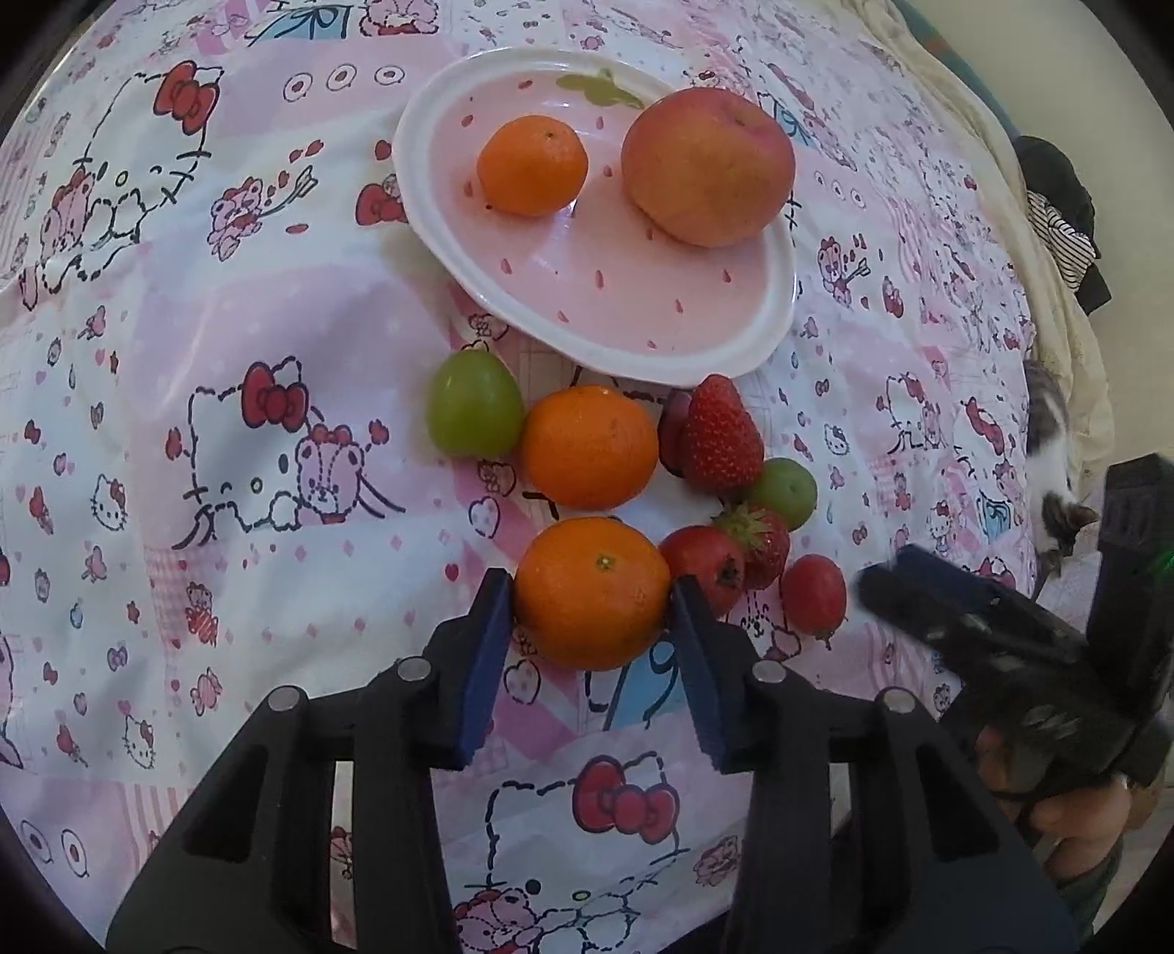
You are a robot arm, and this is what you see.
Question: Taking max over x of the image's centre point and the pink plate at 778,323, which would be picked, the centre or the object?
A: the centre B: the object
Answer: B

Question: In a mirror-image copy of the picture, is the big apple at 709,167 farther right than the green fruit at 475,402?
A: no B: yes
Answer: A

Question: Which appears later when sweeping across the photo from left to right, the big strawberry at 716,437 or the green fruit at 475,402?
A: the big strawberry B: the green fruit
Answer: A

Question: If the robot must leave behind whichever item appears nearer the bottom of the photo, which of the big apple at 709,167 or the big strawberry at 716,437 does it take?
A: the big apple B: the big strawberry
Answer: A

